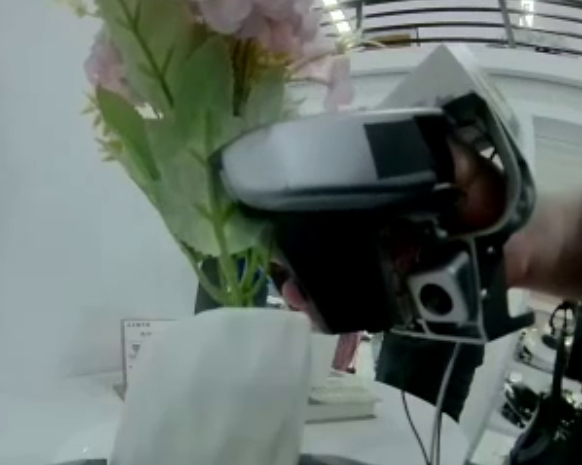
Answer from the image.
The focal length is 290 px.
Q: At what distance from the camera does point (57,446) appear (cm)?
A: About 17.8 cm from the camera.
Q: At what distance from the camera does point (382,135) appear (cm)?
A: About 10.1 cm from the camera.
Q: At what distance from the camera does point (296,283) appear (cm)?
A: About 13.2 cm from the camera.
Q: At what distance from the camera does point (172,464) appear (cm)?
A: About 5.5 cm from the camera.
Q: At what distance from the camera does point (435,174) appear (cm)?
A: About 10.7 cm from the camera.
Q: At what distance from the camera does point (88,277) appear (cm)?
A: About 36.6 cm from the camera.
